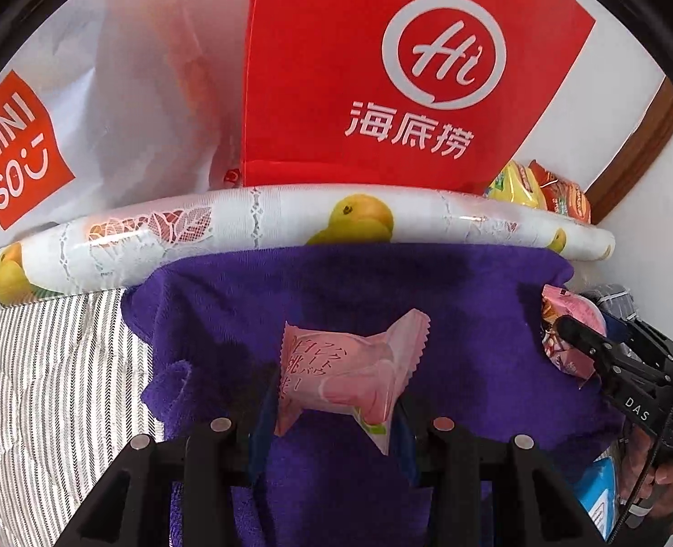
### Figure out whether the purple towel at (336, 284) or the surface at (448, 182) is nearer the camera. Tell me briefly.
The purple towel at (336, 284), it seems.

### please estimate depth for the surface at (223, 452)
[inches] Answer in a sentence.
It's about 2.4 inches away.

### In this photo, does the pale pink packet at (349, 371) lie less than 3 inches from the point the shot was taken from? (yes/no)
no

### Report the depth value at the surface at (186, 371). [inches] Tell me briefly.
Depth: 3.9 inches.

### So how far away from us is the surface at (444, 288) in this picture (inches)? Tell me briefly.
Looks like 7.7 inches.

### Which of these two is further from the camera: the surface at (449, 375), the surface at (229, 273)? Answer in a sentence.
The surface at (449, 375), it's more distant.

